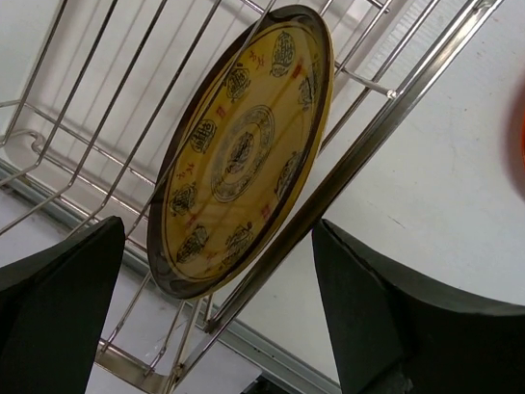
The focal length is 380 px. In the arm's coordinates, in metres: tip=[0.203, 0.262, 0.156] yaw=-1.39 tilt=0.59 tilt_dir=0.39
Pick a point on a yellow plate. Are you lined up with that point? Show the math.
Yellow plate: at (229, 192)
Where the gripper would land: (232, 191)
Gap right in the image ≈ -0.003 m
Gap up in the image ≈ -0.003 m
Image right, in the arm's axes = (cos(yaw), sin(yaw)) = (cos(-1.39), sin(-1.39)) = (0.180, -0.984)
Image up, in the arm's axes = (-sin(yaw), cos(yaw)) = (0.984, 0.180)
Move = gap right × image right + gap up × image up = -0.003 × (0.180, -0.984) + (-0.003) × (0.984, 0.180) = (-0.003, 0.002) m
Target = tip + move = (0.203, 0.262) + (-0.003, 0.002) = (0.200, 0.264) m
Distance to move = √((-0.003)² + 0.002²) = 0.004 m
Lined up (within 0.02 m)? 0.004 < 0.02, so yes
